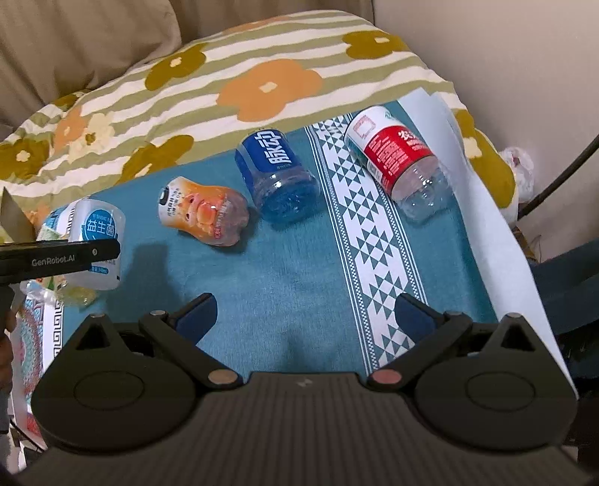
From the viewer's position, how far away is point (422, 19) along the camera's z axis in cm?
72.0

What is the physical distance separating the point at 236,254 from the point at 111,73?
1419mm

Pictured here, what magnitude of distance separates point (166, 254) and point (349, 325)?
8.44 inches

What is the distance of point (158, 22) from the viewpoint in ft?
2.66

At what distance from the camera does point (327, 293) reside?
253 mm

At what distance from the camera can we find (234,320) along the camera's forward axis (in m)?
0.25

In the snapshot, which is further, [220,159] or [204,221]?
[220,159]

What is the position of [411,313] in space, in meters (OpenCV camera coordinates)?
(0.048, 0.037, 0.113)

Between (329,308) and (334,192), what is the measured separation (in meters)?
0.12

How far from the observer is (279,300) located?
25.6cm

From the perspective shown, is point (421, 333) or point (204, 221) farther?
point (204, 221)

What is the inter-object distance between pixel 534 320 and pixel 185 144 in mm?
744

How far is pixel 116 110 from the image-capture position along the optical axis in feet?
2.62

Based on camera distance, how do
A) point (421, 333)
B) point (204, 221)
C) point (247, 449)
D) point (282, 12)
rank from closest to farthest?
point (247, 449) < point (421, 333) < point (204, 221) < point (282, 12)

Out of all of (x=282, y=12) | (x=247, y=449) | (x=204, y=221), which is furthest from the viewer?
(x=282, y=12)

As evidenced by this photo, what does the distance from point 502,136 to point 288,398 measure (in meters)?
0.87

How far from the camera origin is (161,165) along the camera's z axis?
61.7cm

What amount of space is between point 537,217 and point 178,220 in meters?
0.84

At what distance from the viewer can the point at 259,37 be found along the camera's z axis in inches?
32.49

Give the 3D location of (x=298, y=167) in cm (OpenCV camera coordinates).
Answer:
(-0.4, -5.7, 25.1)

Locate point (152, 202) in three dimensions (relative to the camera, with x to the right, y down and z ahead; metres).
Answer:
(-0.201, -0.037, 0.333)

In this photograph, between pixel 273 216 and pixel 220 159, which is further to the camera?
pixel 220 159

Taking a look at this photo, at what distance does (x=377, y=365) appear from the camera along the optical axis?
21.7 cm
